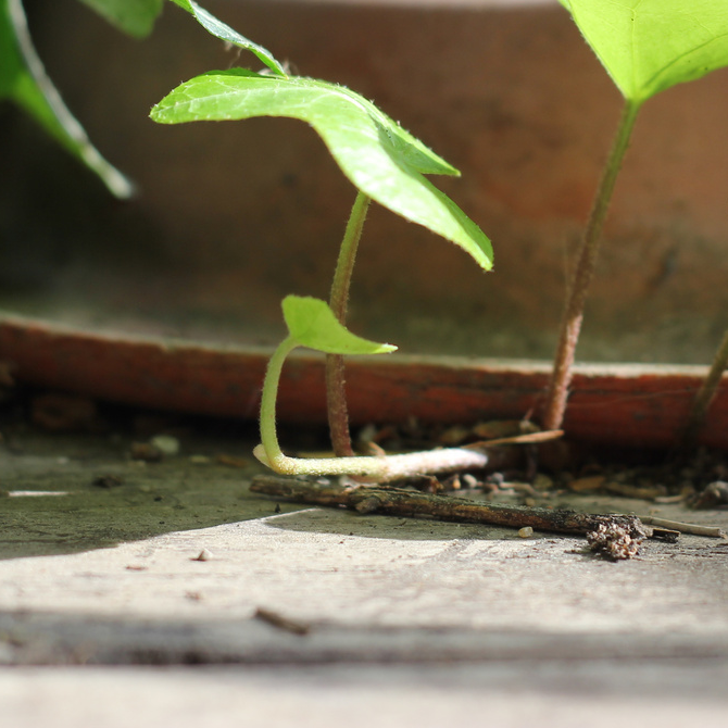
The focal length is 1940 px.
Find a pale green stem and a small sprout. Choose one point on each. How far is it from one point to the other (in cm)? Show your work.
Pale green stem: at (586, 276), depth ≈ 21.5 cm
Small sprout: at (663, 60), depth ≈ 20.4 cm
Difference across the image ≈ 2.5 cm
Depth difference = 21.5 - 20.4 = 1.1 cm
Straight-line distance = √(difference across the image² + depth difference²) = √(2.5² + 1.1²) = 2.7 cm
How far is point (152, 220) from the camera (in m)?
0.273
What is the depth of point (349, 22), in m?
0.258
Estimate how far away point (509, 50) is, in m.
0.253
